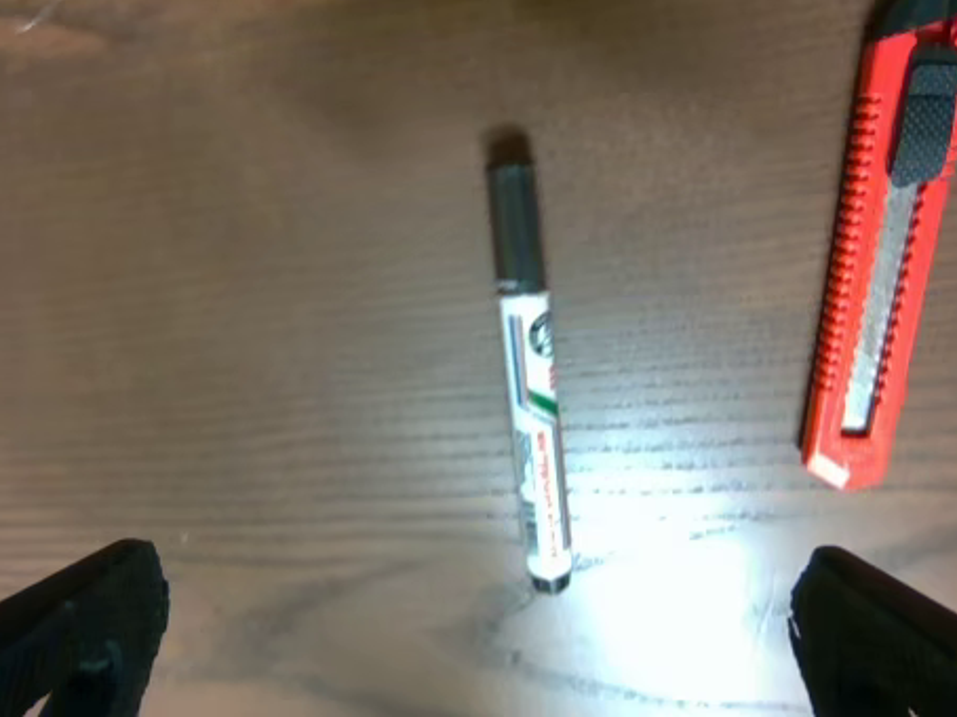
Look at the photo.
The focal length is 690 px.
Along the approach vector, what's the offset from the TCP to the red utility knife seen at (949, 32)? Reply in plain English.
The approach depth from the fingertips to the red utility knife seen at (949, 32) is about 0.121 m.
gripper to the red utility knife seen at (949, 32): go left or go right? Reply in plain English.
To center on the red utility knife seen at (949, 32), the arm must translate right.
